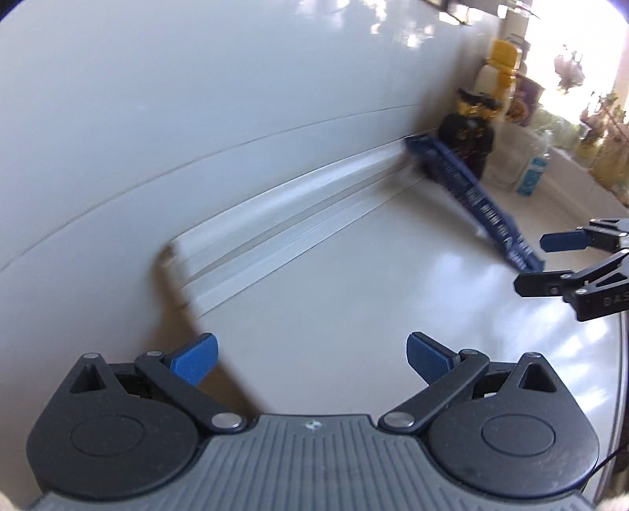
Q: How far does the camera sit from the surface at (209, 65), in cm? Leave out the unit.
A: 14
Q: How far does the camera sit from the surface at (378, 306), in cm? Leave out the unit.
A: 25
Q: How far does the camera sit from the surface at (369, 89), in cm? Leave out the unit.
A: 26
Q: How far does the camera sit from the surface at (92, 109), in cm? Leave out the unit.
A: 11
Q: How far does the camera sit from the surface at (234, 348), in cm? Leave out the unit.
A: 21
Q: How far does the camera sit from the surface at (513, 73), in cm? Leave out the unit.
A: 32
